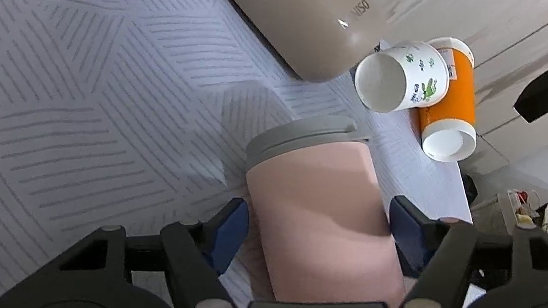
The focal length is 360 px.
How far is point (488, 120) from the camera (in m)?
1.020
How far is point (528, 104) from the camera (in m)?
0.770
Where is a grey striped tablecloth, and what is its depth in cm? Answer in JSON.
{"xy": [50, 43], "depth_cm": 12.5}
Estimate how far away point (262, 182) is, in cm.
14.5
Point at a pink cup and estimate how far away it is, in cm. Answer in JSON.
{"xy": [316, 205], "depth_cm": 13.6}
